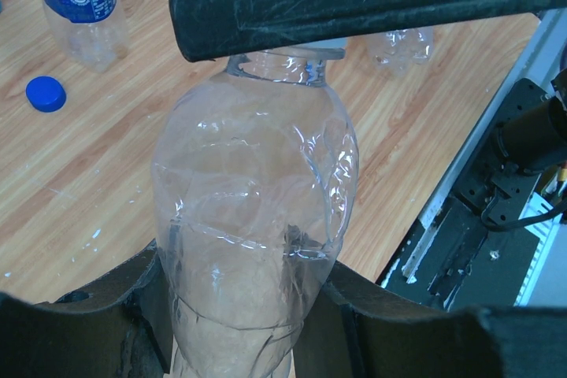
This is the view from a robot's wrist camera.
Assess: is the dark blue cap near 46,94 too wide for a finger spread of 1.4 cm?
yes
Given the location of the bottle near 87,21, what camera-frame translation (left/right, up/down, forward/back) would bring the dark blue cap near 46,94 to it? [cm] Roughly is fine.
right by 5 cm; up by 5 cm; back by 3 cm
